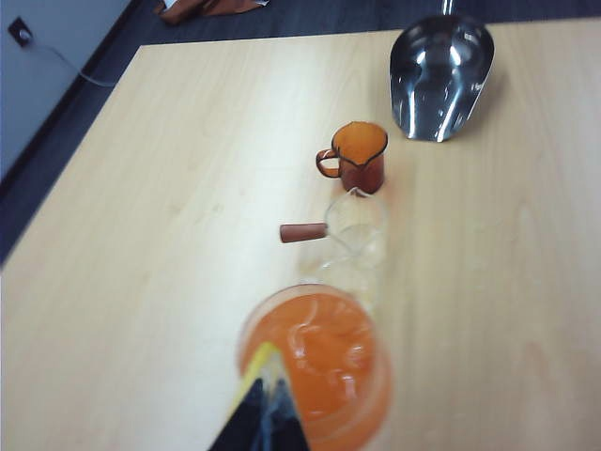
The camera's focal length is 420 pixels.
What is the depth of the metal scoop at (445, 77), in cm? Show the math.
True size ≈ 11.4 cm
Opposite edges: (390, 72), (485, 82)
Apparent size = √((485 - 390)² + (82 - 72)²) = 96 px
Distance = focal length × true size / apparent size = 420 × 11.4 / 96 = 49.9 cm
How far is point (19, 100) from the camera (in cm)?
176.6
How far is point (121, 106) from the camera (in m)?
0.657
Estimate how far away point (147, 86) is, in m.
0.675
